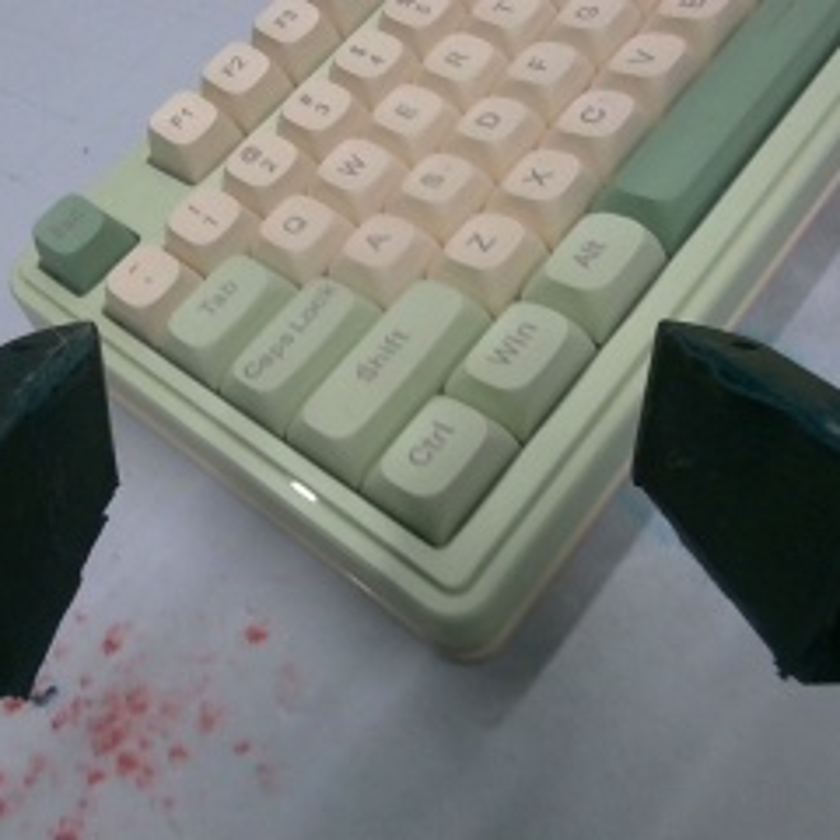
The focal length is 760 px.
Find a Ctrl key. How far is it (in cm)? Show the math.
Location: (439, 460)
Opposite edges: (400, 516), (481, 415)
Span in the image = sqrt((481 - 400)**2 + (516 - 415)**2) = 129 px
Physical span ~ 2.1 cm
Distance = focal length * physical span / span in the image = 760 * 2.1 / 129 = 12.4 cm
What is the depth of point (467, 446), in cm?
12.4
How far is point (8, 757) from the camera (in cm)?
15.1
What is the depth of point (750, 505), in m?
0.09
